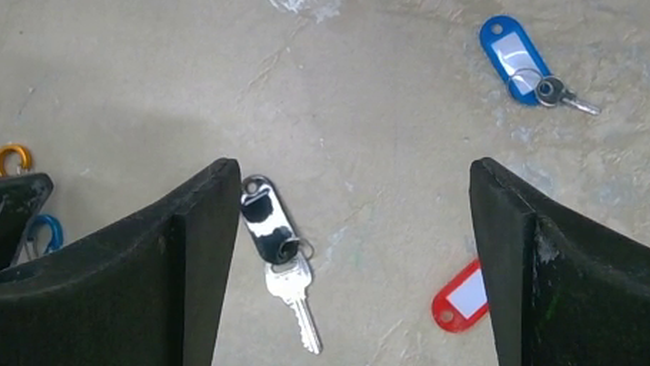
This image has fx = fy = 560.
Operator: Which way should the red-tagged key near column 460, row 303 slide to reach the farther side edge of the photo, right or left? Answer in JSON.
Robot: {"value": "left"}
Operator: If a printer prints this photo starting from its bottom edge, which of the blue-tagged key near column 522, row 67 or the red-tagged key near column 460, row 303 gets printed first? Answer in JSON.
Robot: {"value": "the red-tagged key"}
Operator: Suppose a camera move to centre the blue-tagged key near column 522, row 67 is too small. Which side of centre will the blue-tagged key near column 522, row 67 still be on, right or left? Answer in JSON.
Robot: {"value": "right"}
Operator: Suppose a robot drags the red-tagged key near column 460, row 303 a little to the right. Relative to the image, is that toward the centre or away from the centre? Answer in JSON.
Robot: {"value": "away from the centre"}
